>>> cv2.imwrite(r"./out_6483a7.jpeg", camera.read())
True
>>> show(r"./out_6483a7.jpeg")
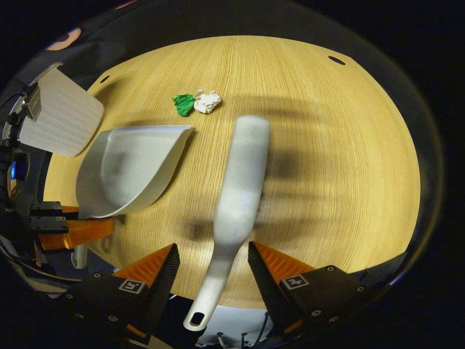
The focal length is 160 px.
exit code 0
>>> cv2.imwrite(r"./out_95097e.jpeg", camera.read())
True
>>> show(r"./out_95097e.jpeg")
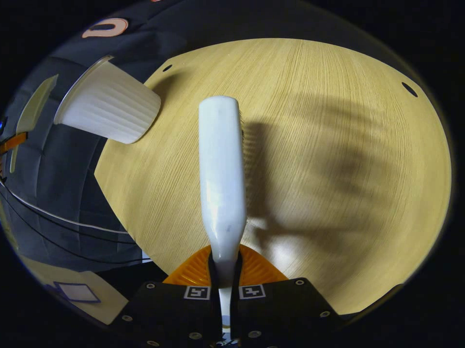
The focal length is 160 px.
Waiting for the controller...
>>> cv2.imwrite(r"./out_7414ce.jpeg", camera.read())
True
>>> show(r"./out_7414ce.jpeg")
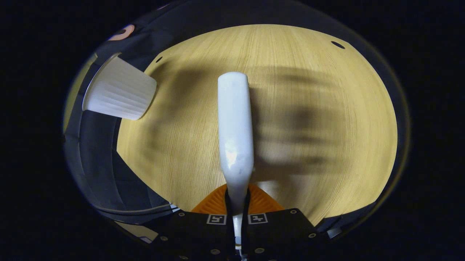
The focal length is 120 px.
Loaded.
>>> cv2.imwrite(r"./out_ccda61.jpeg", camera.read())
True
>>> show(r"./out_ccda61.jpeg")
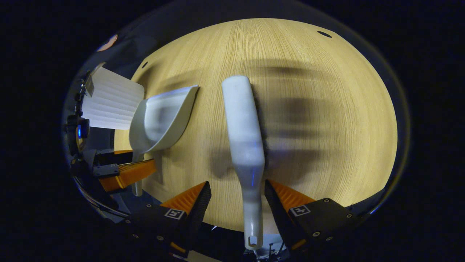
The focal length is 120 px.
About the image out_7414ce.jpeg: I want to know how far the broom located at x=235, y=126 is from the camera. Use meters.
0.100 m.

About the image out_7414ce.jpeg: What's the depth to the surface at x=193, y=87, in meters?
0.210 m.

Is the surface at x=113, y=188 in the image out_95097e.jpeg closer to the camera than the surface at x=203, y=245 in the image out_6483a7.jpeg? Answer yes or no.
No.

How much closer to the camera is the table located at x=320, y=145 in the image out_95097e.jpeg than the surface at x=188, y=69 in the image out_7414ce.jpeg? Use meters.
0.065 m.

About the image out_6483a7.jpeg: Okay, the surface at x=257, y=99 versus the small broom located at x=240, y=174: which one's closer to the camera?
The small broom located at x=240, y=174.

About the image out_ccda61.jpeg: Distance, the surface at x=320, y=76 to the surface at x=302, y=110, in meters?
0.083 m.

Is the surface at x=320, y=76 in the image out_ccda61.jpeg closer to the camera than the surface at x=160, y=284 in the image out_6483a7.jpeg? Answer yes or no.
No.

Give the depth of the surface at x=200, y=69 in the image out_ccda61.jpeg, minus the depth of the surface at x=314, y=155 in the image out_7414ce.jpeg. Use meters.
0.048 m.

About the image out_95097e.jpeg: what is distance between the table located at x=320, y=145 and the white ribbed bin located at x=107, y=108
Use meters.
0.341 m.

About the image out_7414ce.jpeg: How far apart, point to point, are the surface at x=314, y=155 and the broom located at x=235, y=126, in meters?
0.121 m.

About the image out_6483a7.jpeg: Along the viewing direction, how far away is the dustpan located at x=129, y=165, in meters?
0.198 m.

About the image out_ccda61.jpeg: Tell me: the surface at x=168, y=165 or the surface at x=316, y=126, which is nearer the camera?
The surface at x=316, y=126.

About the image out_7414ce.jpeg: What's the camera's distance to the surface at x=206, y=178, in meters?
0.171 m.

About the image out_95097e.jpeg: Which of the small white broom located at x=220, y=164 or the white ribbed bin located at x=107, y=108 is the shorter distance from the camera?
The small white broom.

